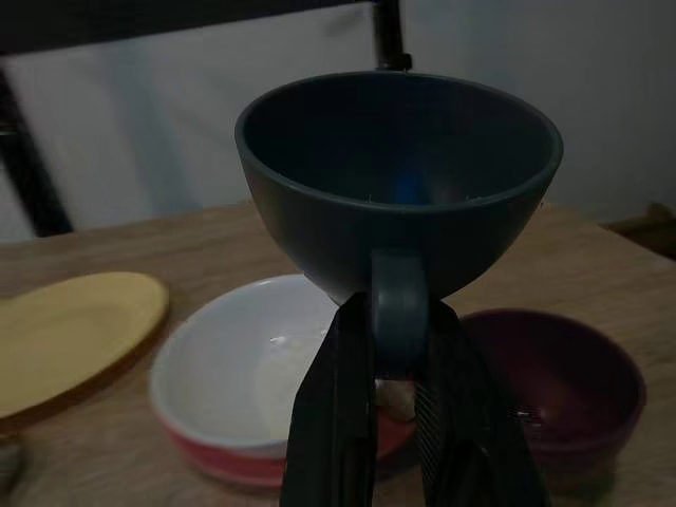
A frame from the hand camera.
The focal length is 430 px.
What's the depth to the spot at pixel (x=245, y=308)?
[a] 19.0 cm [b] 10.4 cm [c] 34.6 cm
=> [c] 34.6 cm
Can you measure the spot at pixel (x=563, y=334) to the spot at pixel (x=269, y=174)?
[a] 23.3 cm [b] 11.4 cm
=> [a] 23.3 cm
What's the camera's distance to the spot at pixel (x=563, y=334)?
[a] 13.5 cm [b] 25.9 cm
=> [b] 25.9 cm
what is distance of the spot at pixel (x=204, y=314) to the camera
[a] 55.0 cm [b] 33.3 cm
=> [b] 33.3 cm
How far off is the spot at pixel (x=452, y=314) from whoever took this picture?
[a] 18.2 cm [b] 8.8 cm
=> [b] 8.8 cm
